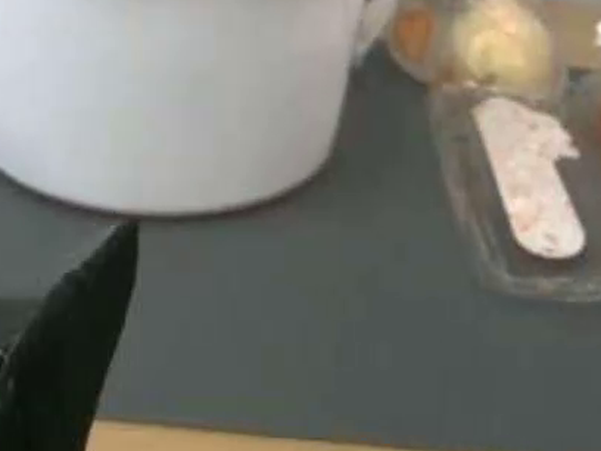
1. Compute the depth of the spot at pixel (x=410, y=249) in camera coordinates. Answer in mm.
about 338 mm
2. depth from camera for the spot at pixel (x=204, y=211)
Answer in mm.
about 336 mm
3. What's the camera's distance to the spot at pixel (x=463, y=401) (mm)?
about 259 mm
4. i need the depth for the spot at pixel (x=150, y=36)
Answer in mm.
about 294 mm
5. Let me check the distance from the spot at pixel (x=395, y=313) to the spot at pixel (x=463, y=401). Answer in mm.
about 49 mm
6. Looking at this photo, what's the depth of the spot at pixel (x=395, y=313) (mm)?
about 298 mm
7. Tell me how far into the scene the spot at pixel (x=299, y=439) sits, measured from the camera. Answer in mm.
about 237 mm
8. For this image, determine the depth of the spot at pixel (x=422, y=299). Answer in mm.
about 308 mm
